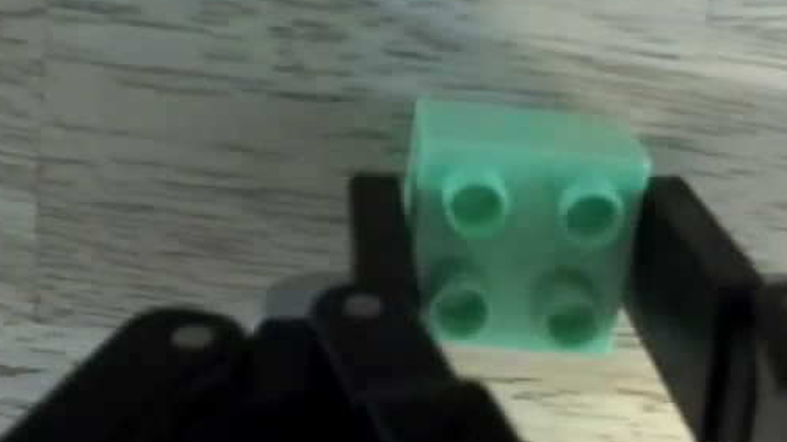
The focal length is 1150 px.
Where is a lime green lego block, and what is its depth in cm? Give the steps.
Pixel: (529, 264)
Edge pixels: (505, 347), (535, 110)
Apparent size = sqrt((535 - 505)**2 + (347 - 110)**2) = 239 px
True size ~ 3.4 cm
Depth = focal length * true size / apparent size = 1150 * 3.4 / 239 = 16.4 cm
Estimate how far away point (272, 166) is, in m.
0.176
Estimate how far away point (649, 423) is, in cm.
19.0
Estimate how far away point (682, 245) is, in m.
0.148
